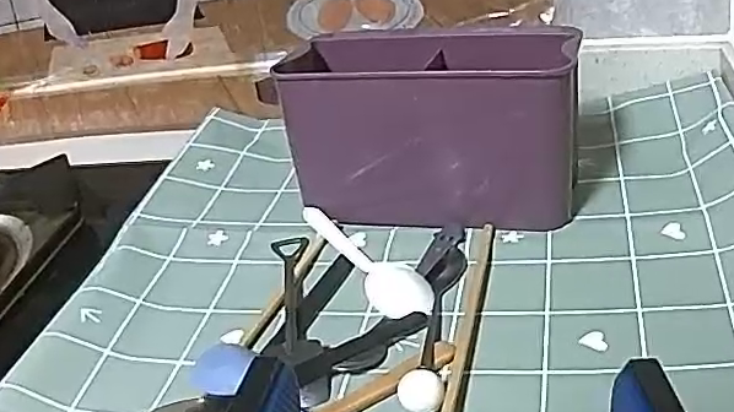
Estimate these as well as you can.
How much is the width of the purple utensil holder? Answer in centimetres. Tell me briefly. -> It's about 17.9 cm across.
